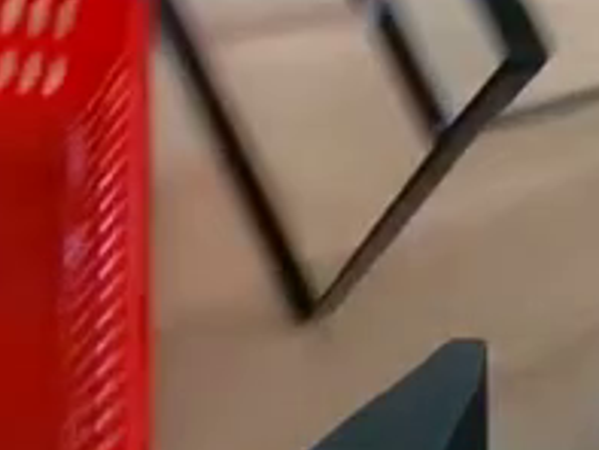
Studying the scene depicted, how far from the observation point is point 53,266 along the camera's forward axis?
32.4 cm

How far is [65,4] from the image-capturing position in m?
0.307

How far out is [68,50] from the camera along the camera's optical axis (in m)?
0.319

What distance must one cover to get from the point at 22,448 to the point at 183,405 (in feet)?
0.147

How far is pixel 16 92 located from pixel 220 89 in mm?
67

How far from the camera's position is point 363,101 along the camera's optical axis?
0.381 metres

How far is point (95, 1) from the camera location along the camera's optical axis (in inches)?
12.07

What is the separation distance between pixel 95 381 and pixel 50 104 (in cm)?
9.4

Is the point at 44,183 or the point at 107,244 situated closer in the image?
the point at 107,244

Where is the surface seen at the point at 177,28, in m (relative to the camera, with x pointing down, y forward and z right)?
(-0.069, 0.365, -0.040)

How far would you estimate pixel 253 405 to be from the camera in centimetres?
32.1

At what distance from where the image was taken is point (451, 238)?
0.369 meters

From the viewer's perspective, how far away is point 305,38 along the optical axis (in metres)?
0.385

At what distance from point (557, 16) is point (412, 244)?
14.8cm

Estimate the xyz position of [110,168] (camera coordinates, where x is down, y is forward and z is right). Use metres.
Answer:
(-0.016, 0.299, -0.051)

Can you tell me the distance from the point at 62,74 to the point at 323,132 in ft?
0.304

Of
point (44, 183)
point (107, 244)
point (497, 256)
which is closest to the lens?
point (107, 244)

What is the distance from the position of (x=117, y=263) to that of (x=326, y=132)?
0.115 meters

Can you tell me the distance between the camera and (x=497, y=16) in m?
0.178

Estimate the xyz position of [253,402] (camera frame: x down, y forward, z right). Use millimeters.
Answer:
(56, 322, -13)

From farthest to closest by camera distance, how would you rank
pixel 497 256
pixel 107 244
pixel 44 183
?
pixel 497 256, pixel 44 183, pixel 107 244

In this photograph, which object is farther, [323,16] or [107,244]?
[323,16]
